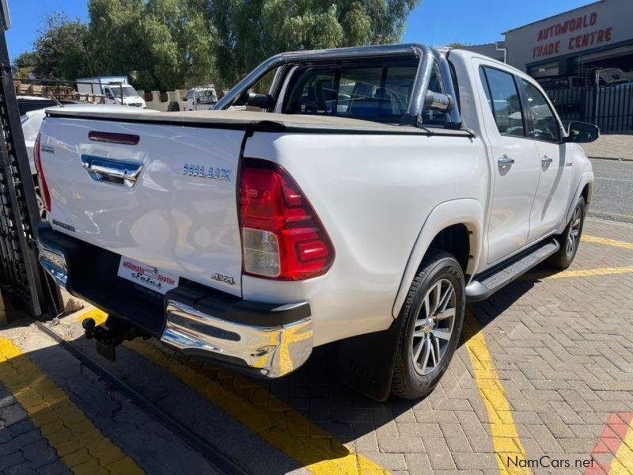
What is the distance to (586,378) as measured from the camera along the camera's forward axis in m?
3.37

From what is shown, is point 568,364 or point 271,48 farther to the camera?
point 271,48

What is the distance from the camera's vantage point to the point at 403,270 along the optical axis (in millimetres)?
2545

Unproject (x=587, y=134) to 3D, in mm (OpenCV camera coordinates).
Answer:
(2519, -953, 4840)

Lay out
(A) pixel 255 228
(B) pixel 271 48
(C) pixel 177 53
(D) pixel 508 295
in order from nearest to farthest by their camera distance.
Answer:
1. (A) pixel 255 228
2. (D) pixel 508 295
3. (B) pixel 271 48
4. (C) pixel 177 53

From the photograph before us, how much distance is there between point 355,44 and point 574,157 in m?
23.0

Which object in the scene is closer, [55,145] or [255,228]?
[255,228]

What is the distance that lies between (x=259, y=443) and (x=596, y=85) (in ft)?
74.8

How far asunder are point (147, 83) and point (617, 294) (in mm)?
42395

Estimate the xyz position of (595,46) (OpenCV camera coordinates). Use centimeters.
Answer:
(1334, -914, 2491)

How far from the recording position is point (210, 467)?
100 inches

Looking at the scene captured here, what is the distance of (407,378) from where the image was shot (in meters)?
2.84

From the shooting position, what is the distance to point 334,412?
3008 millimetres

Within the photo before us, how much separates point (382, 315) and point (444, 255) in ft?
2.17

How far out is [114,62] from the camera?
40781 mm

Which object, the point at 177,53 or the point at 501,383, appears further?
the point at 177,53

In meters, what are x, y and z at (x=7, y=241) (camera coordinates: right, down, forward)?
(-2.52, 0.04, 4.24)

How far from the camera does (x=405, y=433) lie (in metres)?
2.81

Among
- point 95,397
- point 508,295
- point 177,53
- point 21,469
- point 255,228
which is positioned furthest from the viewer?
point 177,53

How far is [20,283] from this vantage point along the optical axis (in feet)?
13.9

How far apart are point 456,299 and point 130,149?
6.73ft

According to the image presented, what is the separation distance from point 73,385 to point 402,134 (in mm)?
2551

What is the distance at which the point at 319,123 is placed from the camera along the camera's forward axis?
241cm
